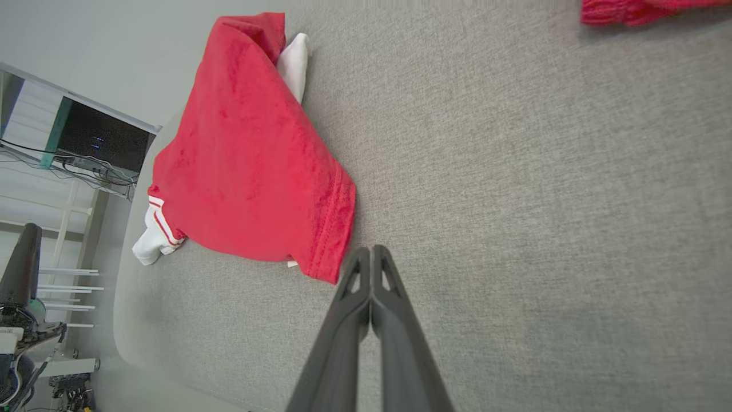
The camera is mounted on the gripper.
Give the depth of the spot at pixel (645, 179) relative to the camera. Measure in m. Roughly is fine.
Answer: 0.10 metres
Find the distance between the spot at pixel (219, 225) and the camera. Measure in m. Roughly is fine.
Answer: 0.26 metres
How far does the spot at pixel (605, 256) lie from the point of view of this shot in m? Roughly is fine.
Answer: 0.11 metres
Given 0.9 metres, is the spot at pixel (119, 170) nearer the camera than that? Reply YES or NO.
Answer: NO
The spot at pixel (398, 177) is how far from the camera in m? Roughly is fine.
Answer: 0.17 metres
Determine the distance from the spot at pixel (555, 238) to the spot at pixel (605, 256). Measure in m. Roughly is fine.
Answer: 0.02 metres
What's the straight distance from the spot at pixel (470, 290) over to the spot at pixel (398, 177) in m? Roughly is fine.
Answer: 0.08 metres
